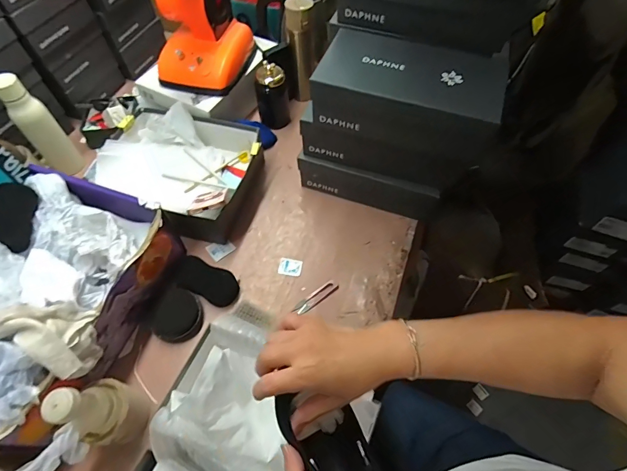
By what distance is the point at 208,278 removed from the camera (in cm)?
71.9

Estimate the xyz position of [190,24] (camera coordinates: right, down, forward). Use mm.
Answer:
(-268, -458, 809)

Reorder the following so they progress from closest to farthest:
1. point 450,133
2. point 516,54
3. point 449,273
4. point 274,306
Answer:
point 450,133, point 274,306, point 516,54, point 449,273

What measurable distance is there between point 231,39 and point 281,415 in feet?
2.638

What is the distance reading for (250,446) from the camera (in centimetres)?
50.6

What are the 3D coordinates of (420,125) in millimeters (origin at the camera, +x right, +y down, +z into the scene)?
(174, -178, 604)

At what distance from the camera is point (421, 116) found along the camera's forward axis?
0.586m

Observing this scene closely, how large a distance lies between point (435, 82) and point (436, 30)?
0.116m

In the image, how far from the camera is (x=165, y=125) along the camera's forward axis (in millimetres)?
817

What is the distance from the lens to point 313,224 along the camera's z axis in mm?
808

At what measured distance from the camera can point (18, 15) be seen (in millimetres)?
747

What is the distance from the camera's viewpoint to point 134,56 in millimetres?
1030

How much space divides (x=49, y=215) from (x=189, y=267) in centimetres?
25.4

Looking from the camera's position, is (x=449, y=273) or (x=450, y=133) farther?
(x=449, y=273)

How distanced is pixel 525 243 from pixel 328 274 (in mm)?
702

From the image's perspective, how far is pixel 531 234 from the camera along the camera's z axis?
3.522 feet

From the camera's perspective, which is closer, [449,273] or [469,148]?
[469,148]

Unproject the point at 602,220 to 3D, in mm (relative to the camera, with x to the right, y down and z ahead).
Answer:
(609, -31, 784)

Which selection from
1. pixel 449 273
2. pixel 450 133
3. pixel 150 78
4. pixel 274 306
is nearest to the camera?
pixel 450 133

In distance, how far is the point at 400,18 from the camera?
0.641 metres

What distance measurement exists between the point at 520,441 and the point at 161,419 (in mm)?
518

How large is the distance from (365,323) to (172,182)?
1.681 ft

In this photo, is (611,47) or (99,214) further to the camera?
(611,47)
